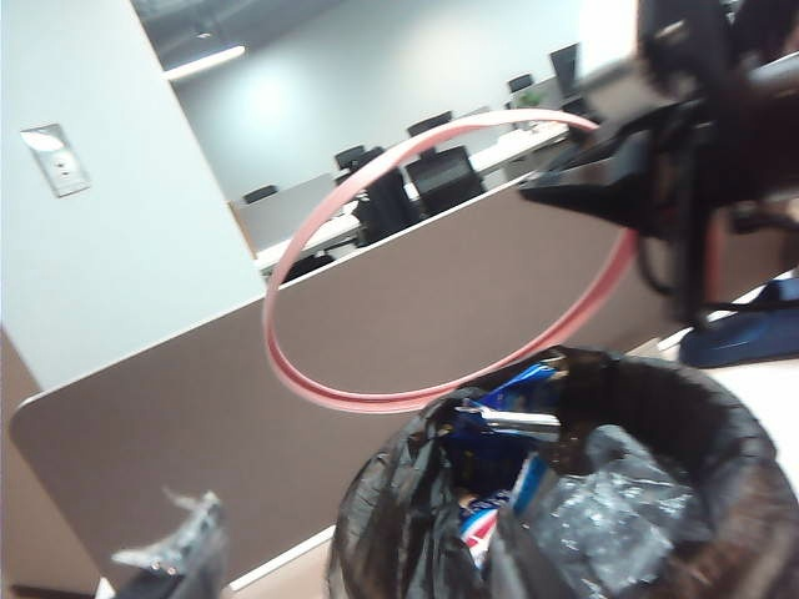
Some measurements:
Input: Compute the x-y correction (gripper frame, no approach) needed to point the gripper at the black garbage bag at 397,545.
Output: right by 2 millimeters and down by 171 millimeters
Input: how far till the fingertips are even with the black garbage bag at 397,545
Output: 129 millimeters
